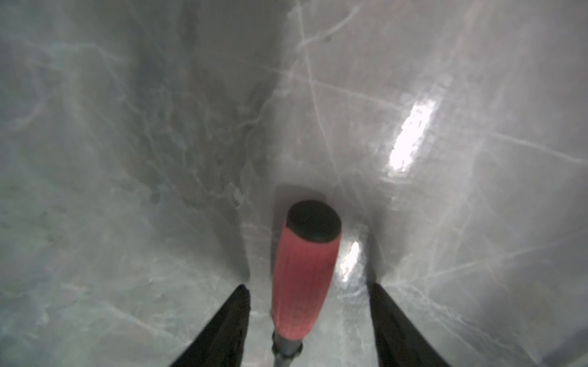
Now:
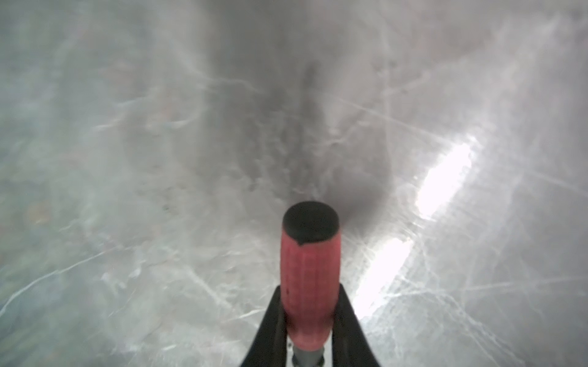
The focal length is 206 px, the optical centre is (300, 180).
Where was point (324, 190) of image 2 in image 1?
[248, 189]
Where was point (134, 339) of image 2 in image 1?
out of view
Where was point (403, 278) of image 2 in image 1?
[360, 276]
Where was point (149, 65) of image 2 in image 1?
out of view
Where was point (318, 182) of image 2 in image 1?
[239, 180]
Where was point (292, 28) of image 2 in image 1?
out of view
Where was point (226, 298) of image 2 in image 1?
[164, 328]
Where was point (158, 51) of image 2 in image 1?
out of view
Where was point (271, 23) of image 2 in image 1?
out of view
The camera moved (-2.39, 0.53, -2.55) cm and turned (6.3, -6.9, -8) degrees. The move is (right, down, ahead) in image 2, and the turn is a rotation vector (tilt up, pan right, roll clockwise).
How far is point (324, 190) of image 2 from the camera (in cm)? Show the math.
Same point in image 1: (248, 189)
Lens distortion: small
With the camera's turn undone = (248, 189) rotated by (-6.3, 6.9, 8) degrees = (271, 206)
Shift in x = 271 - 324 = -53 px
Pixels from centre = 271 - 300 = -29 px
Depth = (focal length * move right - pixels from centre * move ahead) / shift = (206 * (-2.39) - (-29) * (-2.55)) / (-53) = (-492.34 - 73.95) / (-53) = -566.29 / (-53) = 10.7 cm
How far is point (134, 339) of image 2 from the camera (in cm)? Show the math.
Same point in image 1: out of view, so can't triangulate
Estimated depth ≈ 19.3 cm
